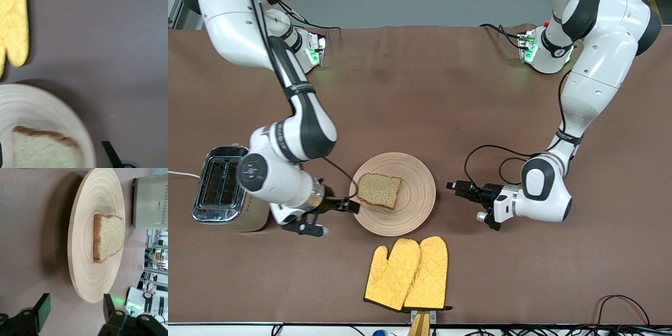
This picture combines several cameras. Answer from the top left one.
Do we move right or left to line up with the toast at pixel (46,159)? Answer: Left
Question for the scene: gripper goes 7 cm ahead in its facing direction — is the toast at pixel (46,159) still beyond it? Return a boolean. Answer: True
